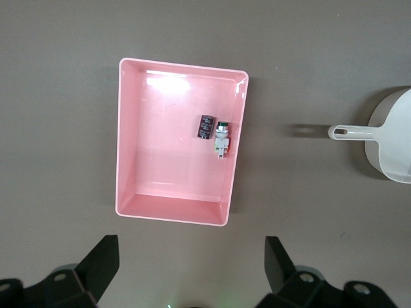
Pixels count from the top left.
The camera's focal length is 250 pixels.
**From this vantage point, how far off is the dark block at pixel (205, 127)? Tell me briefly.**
Close to 573mm.

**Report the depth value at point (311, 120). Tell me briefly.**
Looks like 588mm.

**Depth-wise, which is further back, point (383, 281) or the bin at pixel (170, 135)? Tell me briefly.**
Point (383, 281) is more distant.

